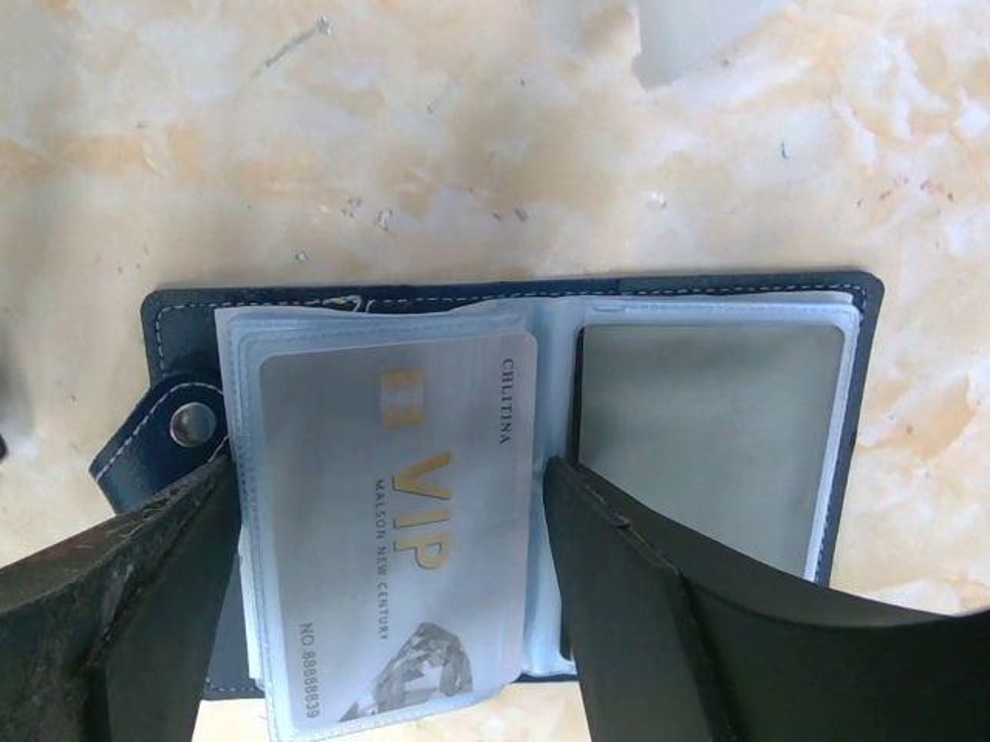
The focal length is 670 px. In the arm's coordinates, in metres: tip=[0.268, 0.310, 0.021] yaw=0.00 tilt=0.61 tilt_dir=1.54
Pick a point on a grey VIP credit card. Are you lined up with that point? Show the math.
Grey VIP credit card: at (392, 526)
Where the gripper would land if lowered straight down: (395, 467)
Offset right in the image ≈ -0.001 m
Offset up in the image ≈ -0.011 m
Image right, in the arm's axes = (cos(yaw), sin(yaw)) = (cos(0.00), sin(0.00)) = (1.000, 0.000)
Image up, in the arm's axes = (-sin(yaw), cos(yaw)) = (0.000, 1.000)
Move = offset right × image right + offset up × image up = -0.001 × (1.000, 0.000) + (-0.011) × (0.000, 1.000) = (-0.001, -0.011) m
Goal = tip + move = (0.268, 0.310) + (-0.001, -0.011) = (0.267, 0.299) m
Distance to move = √((-0.001)² + (-0.011)²) = 0.011 m
Lined up (within 0.02 m)? 0.011 < 0.02, so yes
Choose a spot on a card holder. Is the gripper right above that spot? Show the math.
Card holder: at (376, 302)
Where the gripper would land if lowered straight down: (395, 467)
Offset right in the image ≈ -0.004 m
Offset up in the image ≈ 0.036 m
Image right, in the arm's axes = (cos(yaw), sin(yaw)) = (cos(0.00), sin(0.00)) = (1.000, 0.000)
Image up, in the arm's axes = (-sin(yaw), cos(yaw)) = (0.000, 1.000)
Move = offset right × image right + offset up × image up = -0.004 × (1.000, 0.000) + 0.036 × (0.000, 1.000) = (-0.004, 0.036) m
Goal = tip + move = (0.268, 0.310) + (-0.004, 0.036) = (0.264, 0.346) m
Distance to move = √((-0.004)² + 0.036²) = 0.036 m
Lined up (within 0.02 m)? 0.036 ≥ 0.02, so no
